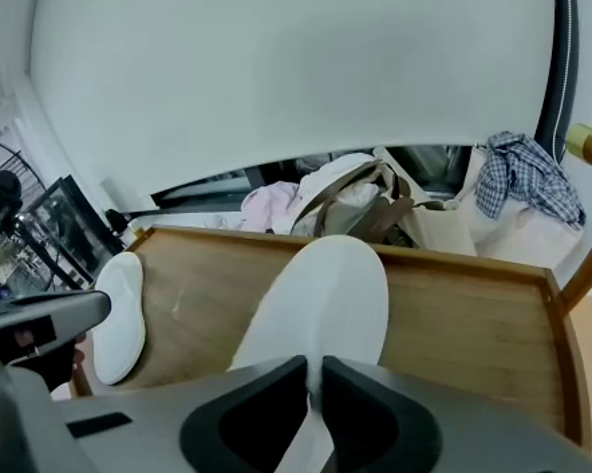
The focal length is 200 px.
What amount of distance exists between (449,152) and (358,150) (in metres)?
0.37

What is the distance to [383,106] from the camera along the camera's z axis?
1.403 ft

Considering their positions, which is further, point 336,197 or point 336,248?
point 336,197

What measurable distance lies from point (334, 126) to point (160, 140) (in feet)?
2.31

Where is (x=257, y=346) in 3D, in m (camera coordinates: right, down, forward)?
(-0.030, 0.082, 0.139)

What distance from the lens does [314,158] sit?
2.883 feet

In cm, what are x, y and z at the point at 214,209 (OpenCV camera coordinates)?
(-43.9, -15.0, 107.8)

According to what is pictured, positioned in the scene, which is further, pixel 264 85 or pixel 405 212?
pixel 264 85

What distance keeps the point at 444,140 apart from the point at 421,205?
11.86 inches

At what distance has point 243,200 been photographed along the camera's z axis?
0.99m

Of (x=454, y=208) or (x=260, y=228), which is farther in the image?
(x=260, y=228)

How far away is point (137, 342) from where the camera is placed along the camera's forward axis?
0.17 metres

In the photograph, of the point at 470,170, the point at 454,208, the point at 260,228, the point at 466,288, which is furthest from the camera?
the point at 260,228

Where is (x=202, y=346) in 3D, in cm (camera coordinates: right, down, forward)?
(-8.9, 9.9, 16.4)

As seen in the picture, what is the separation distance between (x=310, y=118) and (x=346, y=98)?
0.11 metres

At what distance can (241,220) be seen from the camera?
85.1 centimetres

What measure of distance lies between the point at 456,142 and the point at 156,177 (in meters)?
1.21

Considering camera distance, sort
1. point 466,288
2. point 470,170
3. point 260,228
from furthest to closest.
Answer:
point 260,228 → point 470,170 → point 466,288

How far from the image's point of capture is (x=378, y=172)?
428 millimetres

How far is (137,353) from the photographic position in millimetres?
165

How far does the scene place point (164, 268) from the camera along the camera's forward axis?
0.28m

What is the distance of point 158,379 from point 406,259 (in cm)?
25.7

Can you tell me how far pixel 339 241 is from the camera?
171 mm
